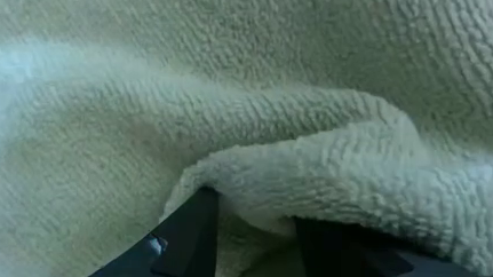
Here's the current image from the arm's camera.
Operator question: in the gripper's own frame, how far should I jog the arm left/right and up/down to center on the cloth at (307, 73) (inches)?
You'd move 0.4 in to the right and 1.5 in up.
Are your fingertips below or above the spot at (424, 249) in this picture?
The fingertips appear above the spot at (424, 249) in the picture.
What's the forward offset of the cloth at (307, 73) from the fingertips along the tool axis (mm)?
Approx. 7 mm.
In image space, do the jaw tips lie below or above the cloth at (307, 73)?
In the camera image, the jaw tips are below the cloth at (307, 73).
